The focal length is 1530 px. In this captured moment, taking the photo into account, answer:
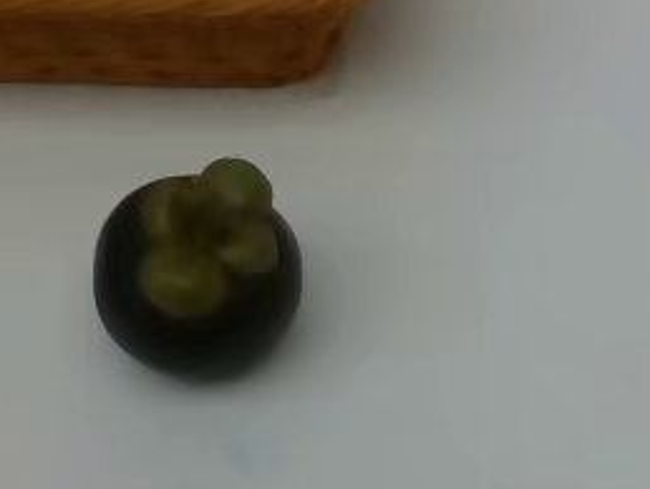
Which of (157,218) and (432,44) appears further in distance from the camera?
(432,44)

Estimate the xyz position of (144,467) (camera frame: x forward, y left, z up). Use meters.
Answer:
(0.450, 0.053, -0.066)

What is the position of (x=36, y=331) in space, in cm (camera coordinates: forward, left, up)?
(48.8, 9.2, -2.8)

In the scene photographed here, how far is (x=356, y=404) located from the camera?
18.17 inches

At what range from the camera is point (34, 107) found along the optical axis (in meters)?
0.559

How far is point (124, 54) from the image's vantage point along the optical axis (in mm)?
540

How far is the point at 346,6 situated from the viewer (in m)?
0.504

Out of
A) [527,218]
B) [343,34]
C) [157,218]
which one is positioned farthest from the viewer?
[343,34]

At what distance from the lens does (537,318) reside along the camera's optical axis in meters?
0.480

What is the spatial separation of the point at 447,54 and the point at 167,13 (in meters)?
0.120

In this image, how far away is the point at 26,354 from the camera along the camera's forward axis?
0.482m

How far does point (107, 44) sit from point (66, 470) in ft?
0.527

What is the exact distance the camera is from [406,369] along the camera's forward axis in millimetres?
469

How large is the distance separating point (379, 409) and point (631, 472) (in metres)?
0.075

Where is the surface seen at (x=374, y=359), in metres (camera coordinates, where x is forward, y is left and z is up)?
(0.473, -0.015, -0.035)

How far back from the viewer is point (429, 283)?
49.2cm

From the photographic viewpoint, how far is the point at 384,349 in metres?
0.476

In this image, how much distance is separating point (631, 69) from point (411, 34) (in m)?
0.082

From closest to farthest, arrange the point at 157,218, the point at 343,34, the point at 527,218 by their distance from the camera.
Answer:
the point at 157,218, the point at 527,218, the point at 343,34

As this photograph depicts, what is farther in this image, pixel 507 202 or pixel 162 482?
pixel 507 202

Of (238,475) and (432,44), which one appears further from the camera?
(432,44)

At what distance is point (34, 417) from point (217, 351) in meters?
0.065
